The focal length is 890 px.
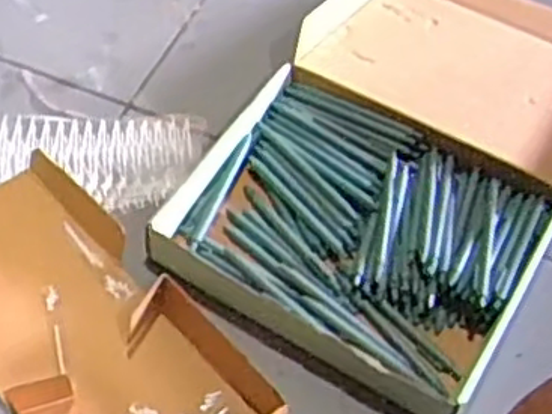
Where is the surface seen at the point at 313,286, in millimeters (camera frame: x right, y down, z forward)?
(33, 70, 789)

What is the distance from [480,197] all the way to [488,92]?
0.644 feet

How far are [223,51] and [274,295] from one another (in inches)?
12.11

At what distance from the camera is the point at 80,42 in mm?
960

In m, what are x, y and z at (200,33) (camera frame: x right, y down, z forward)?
(-0.083, -0.191, 0.975)

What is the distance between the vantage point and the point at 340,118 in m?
0.873

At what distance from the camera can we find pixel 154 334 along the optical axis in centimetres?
74.8

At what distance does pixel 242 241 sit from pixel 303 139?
0.122 metres

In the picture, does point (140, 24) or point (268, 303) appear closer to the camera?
point (268, 303)

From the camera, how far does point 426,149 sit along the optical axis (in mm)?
849

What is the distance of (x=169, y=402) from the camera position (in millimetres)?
747

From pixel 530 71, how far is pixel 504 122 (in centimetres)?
6.7

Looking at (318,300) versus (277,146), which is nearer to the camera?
(318,300)

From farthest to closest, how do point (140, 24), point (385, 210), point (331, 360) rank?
point (140, 24), point (385, 210), point (331, 360)

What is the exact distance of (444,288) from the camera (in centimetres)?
77.9

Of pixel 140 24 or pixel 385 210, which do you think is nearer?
pixel 385 210

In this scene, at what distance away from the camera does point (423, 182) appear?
83.5 centimetres

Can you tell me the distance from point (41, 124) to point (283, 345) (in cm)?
34.5

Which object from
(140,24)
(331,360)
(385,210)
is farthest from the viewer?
(140,24)

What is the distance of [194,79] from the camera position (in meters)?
0.933

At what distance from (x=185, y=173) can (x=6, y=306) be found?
20.9 centimetres

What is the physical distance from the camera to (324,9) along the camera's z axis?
0.967 m

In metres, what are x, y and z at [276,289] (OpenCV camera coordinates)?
(0.000, 0.072, 0.783)
